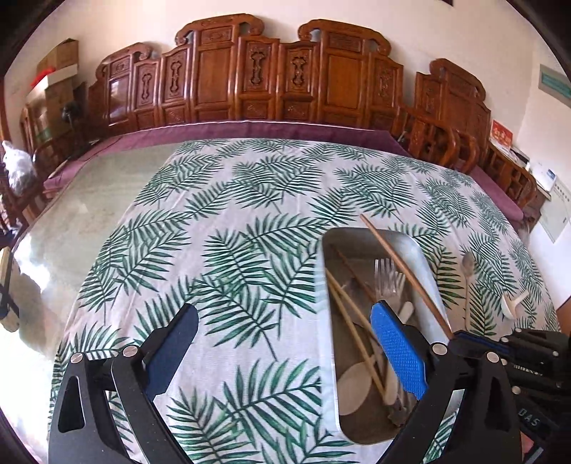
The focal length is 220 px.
Estimate the real-world distance between the spot at column 379, row 326 and the spot at column 235, row 166.
A: 40.7 cm
B: 20.4 cm
=> A
Which one's nearer, the spot at column 435, row 276 or the spot at column 379, row 326?
A: the spot at column 379, row 326
B: the spot at column 435, row 276
=> A
Depth estimate for the spot at column 358, row 245, please.
A: 24.7 cm
B: 48.3 cm
=> A
From this vantage point, how far off is the spot at column 150, row 248?
A: 26.2 cm
B: 5.9 cm
C: 2.8 cm
D: 12.4 cm
=> A
how far away is the spot at column 235, row 166 from the camera in this shot
A: 21.7 cm
B: 42.2 cm
C: 82.2 cm
D: 11.2 cm
=> B
For the spot at column 126, row 100 and the spot at column 207, row 320, which is farther from the camera?
A: the spot at column 207, row 320
B: the spot at column 126, row 100
=> B
how far is it the spot at column 358, row 245 to the spot at column 435, row 276
A: 13.7 cm
B: 23.9 cm
=> A
